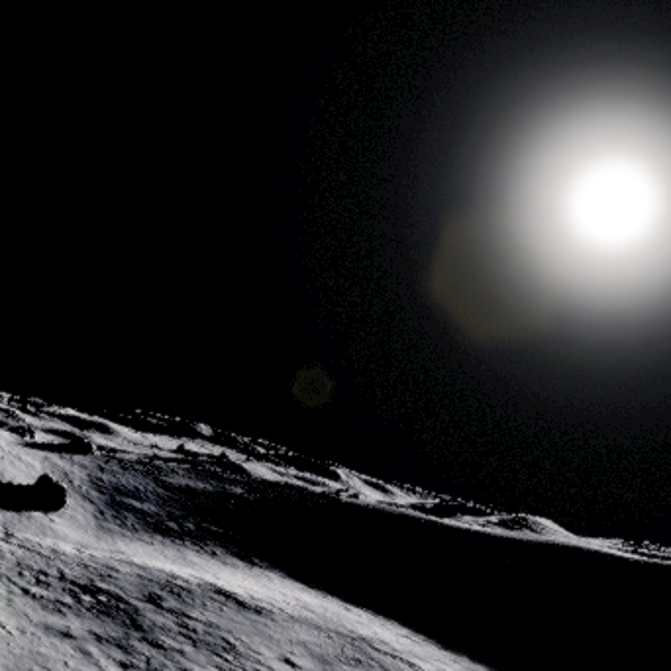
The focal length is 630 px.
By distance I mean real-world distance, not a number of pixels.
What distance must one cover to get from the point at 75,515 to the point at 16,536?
37.4ft

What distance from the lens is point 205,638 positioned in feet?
91.9

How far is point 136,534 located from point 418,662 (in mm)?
26377

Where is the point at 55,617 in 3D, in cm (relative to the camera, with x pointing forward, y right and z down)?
(2530, -1270, 1295)

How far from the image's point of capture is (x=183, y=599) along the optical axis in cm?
3316

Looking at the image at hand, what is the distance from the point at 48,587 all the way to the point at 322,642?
15.2 m

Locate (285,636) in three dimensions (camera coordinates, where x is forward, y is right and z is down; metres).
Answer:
(31.68, -2.69, 16.48)

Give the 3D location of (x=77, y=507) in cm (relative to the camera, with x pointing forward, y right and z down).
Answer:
(5102, -2288, 1549)

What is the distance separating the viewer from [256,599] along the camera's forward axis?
38.1 meters

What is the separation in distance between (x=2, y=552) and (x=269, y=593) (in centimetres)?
1815

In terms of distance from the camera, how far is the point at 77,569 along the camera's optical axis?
110 feet

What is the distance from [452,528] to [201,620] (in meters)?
49.8

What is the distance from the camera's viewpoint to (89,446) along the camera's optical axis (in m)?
73.3

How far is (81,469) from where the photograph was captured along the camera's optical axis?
63.3 meters

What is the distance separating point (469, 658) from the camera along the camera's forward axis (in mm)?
39744

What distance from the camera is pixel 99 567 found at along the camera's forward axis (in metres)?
35.4

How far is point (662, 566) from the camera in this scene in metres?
64.8
